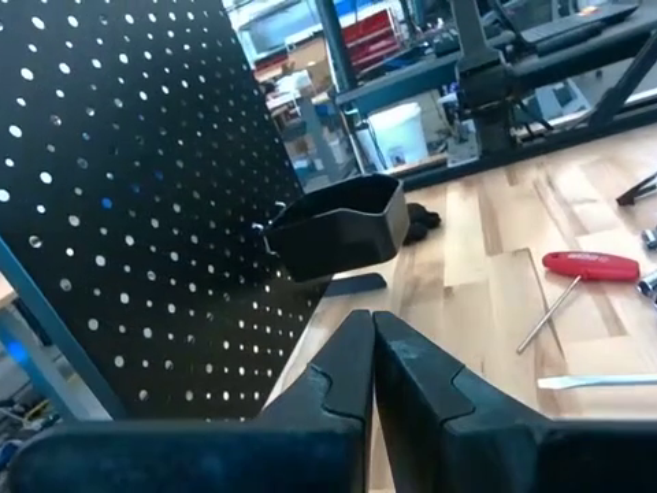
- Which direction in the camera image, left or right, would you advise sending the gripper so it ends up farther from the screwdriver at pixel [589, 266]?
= left
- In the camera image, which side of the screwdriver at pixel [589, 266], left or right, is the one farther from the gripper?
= right
